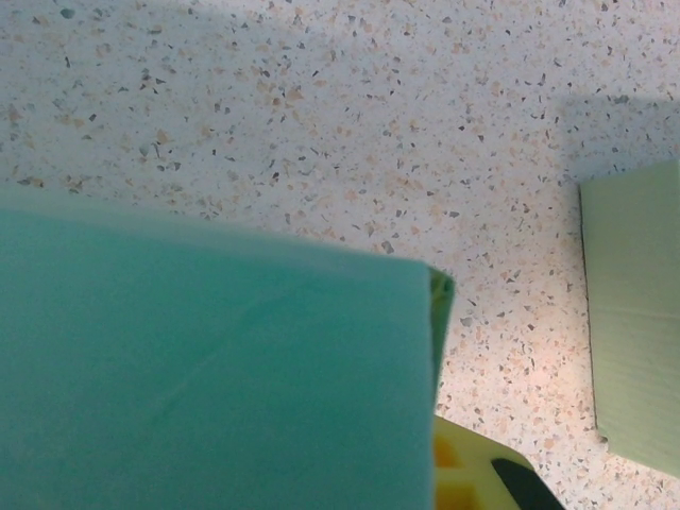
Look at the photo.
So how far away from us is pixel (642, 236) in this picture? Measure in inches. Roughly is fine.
5 inches
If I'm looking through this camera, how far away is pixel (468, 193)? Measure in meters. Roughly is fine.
0.15 meters
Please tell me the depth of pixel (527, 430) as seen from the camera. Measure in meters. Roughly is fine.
0.16 meters
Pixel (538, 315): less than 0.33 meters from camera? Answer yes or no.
yes
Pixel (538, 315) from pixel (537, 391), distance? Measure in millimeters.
29 millimeters
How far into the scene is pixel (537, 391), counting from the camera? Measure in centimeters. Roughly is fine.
16 centimeters
